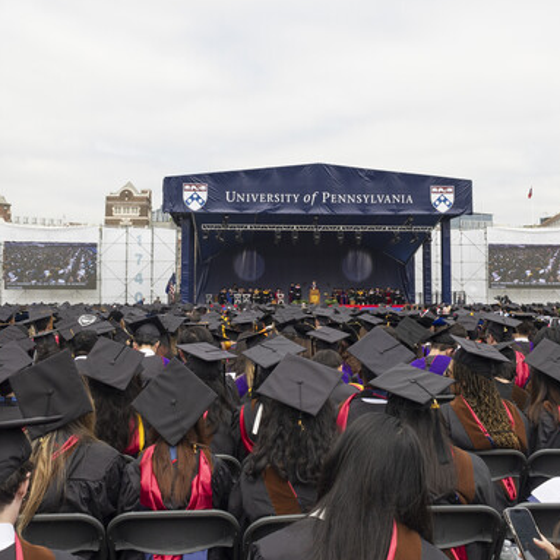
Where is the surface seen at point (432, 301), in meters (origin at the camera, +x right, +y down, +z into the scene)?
(6.02, 0.85, 25.47)

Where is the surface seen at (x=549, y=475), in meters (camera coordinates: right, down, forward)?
(1.50, 1.09, 3.64)

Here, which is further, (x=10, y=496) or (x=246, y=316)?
(x=246, y=316)

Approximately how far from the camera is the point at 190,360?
4.79 metres

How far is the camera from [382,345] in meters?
5.50

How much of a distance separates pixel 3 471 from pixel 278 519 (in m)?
1.05

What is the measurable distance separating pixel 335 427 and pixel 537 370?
6.70 ft

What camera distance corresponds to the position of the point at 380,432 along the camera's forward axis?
5.56 ft

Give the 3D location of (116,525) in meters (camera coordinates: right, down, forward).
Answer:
(-0.63, 0.95, 2.54)

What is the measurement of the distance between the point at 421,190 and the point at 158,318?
1421 cm

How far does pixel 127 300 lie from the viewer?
2954cm

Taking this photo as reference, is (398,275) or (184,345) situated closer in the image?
(184,345)

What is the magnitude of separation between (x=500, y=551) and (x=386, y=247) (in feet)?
94.9

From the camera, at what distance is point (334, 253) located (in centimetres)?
3179

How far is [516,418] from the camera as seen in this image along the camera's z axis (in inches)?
160

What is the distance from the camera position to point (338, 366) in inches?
177

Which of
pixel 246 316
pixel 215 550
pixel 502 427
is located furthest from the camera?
pixel 246 316

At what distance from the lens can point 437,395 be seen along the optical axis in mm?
2720

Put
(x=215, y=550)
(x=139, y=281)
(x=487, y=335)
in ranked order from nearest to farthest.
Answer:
(x=215, y=550), (x=487, y=335), (x=139, y=281)

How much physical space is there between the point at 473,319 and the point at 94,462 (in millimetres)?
7958

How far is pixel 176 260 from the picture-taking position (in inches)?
1164

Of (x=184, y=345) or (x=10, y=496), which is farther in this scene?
(x=184, y=345)

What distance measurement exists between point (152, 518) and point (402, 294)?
1138 inches
